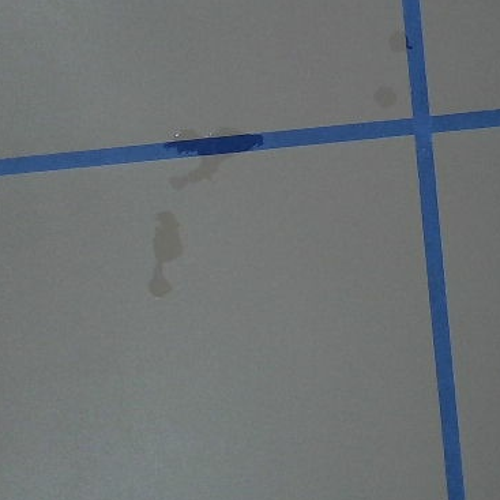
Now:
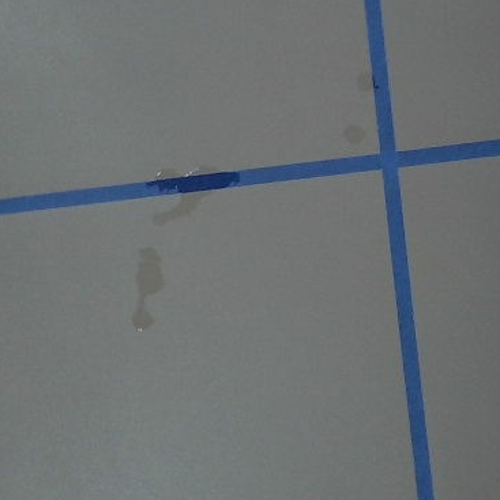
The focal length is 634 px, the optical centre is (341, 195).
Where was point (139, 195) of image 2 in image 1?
[157, 157]
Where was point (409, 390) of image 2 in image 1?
[437, 366]
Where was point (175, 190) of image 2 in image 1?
[194, 152]
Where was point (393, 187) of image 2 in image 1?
[425, 153]
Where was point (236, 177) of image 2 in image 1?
[259, 140]
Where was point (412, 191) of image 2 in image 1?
[445, 158]
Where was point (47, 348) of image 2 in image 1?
[58, 314]
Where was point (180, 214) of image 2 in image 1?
[200, 178]
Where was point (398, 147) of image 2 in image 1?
[432, 112]
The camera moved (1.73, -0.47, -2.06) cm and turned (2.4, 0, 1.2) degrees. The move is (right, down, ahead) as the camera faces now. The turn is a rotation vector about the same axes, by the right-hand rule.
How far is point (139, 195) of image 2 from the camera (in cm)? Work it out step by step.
In image 1: (157, 157)
Lens distortion: small
Without the rotation = (157, 157) rotated by (-2.4, 0, -1.2) degrees = (157, 187)
Disparity in x = 157 − 139 = 18 px
Pixels from centre = 157 − 341 = -184 px
Depth = (focal length × move right − pixels from centre × move ahead) / disparity = (634 × 1.73 − (-184) × (-2.06)) / 18 = (1096.82 − 379.04) / 18 = 717.78 / 18 = 39.9 cm
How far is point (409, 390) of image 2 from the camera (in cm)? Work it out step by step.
In image 1: (437, 366)
Lens distortion: small
Without the rotation = (437, 366) rotated by (-2.4, 0, -1.2) degrees = (442, 393)
Disparity in x = 442 − 409 = 33 px
Pixels from centre = 442 − 341 = 101 px
Depth = (focal length × move right − pixels from centre × move ahead) / disparity = (634 × 1.73 − 101 × (-2.06)) / 33 = (1096.82 − (-208.06)) / 33 = 1304.88 / 33 = 39.5 cm
